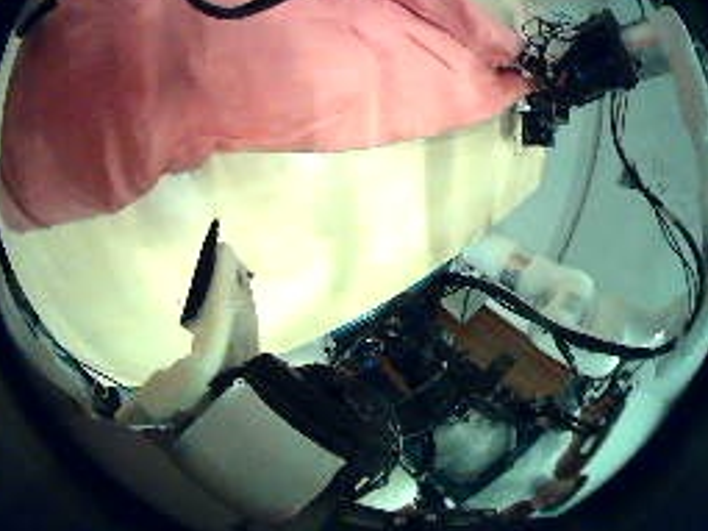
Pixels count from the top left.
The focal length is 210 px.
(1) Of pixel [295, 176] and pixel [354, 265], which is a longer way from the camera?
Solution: pixel [354, 265]
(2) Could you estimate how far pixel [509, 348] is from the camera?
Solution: 131.4 centimeters
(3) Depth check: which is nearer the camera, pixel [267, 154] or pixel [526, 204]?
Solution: pixel [267, 154]
